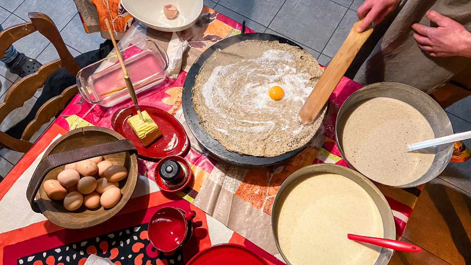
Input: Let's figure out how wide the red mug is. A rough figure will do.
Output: about 0.13 metres
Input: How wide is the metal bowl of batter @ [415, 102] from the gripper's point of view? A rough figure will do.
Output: about 0.30 metres
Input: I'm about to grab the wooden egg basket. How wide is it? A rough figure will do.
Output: about 0.26 metres
